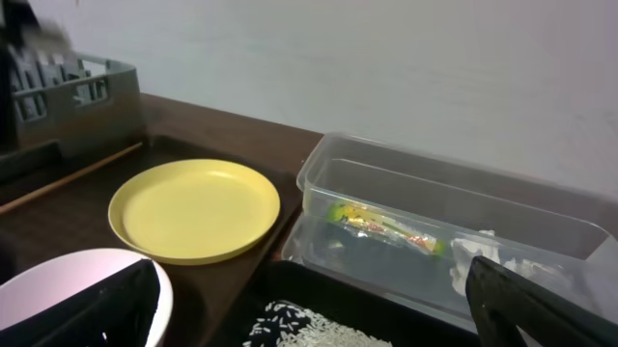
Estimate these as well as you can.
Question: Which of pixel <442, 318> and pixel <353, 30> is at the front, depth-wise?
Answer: pixel <442, 318>

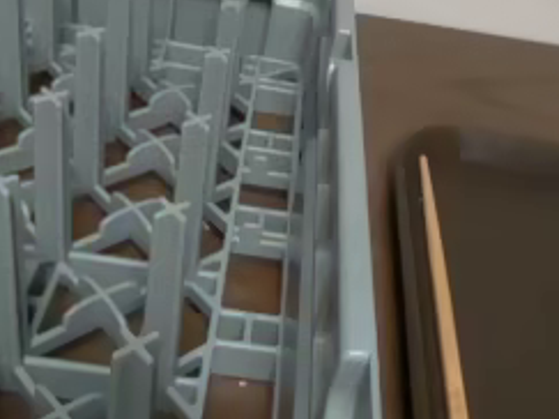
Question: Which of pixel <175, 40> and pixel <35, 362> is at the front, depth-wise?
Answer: pixel <35, 362>

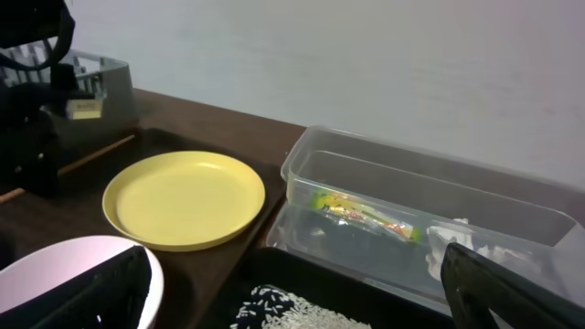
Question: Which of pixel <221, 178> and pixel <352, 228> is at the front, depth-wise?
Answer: pixel <352, 228>

